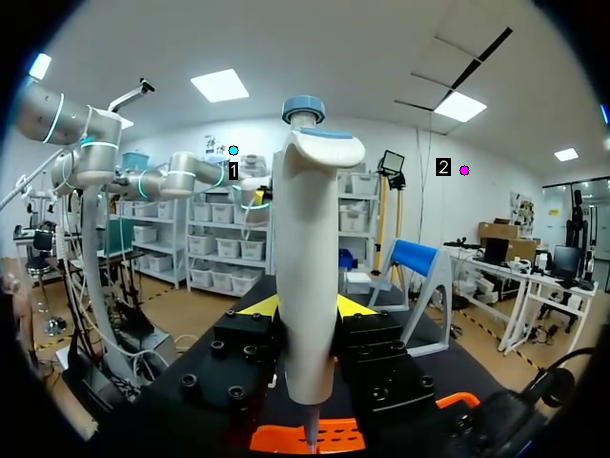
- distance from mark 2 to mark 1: 3.81m
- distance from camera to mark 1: 2.77m
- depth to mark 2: 2.58m
